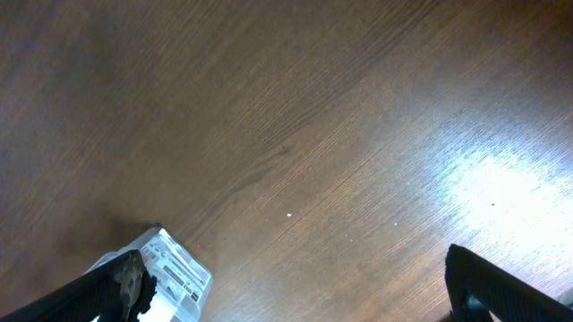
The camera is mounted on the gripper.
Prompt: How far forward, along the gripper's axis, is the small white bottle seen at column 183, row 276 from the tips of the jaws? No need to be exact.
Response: ~0.19 m.

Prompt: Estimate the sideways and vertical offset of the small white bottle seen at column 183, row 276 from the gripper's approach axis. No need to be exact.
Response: Left 0.13 m / down 0.21 m.

